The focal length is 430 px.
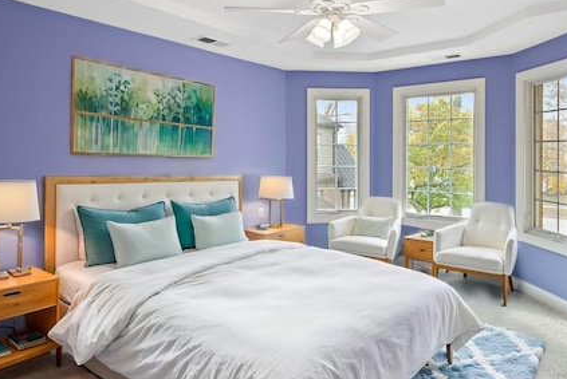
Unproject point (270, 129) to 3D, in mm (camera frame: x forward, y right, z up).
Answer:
(5039, -152, 722)

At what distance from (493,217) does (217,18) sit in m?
3.36

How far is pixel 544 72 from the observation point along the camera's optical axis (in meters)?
3.94

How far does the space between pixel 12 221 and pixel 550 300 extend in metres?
4.40

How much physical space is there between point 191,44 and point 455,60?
2.94 m

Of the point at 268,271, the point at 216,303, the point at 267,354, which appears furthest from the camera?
the point at 268,271

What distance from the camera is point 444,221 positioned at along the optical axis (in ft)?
16.5

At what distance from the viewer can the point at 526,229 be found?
4344mm

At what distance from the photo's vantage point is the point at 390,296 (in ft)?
7.91

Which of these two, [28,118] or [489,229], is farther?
[489,229]

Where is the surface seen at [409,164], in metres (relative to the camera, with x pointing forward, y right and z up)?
(5.32, 1.60, 0.33)

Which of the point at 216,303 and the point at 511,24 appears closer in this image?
the point at 216,303

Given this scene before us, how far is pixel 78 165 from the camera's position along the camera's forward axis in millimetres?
3425

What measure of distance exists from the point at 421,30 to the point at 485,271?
2.33 m

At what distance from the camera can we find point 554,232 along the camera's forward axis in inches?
162

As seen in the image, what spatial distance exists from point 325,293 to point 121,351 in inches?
43.6

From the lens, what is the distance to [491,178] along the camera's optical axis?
15.3 ft

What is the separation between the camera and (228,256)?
3.12 meters

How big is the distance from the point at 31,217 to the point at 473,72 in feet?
14.6

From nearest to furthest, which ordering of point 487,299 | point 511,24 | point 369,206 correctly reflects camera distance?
point 511,24
point 487,299
point 369,206

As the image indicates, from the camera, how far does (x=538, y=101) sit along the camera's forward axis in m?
4.23

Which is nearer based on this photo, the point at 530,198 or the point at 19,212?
the point at 19,212

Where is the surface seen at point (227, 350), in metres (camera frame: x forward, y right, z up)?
(1.85, -0.23, -0.67)
